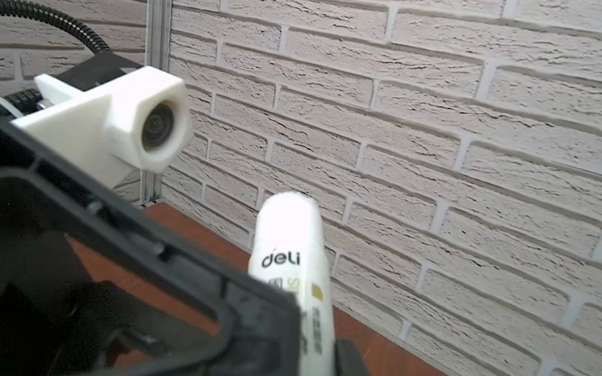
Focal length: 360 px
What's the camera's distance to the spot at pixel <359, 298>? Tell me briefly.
Estimated at 62.1 cm.
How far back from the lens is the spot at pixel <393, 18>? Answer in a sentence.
It's about 49.0 cm away.
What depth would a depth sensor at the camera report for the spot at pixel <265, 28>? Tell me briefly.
Around 60.2 cm.
